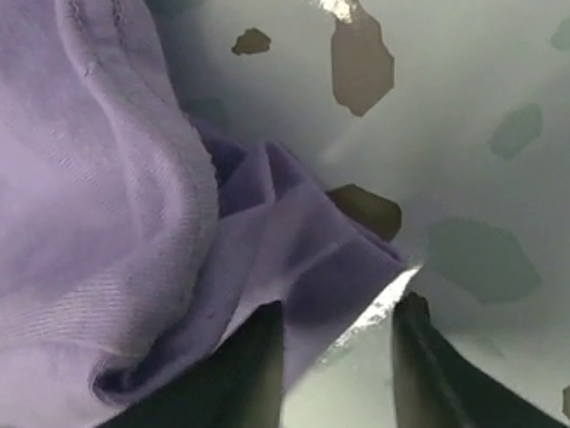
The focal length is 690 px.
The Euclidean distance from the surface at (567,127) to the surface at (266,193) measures 0.058 m.
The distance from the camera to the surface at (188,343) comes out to 0.122 m.
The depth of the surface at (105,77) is 0.117 m.
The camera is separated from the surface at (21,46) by 0.133 m.
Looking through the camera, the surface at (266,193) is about 0.138 m away.
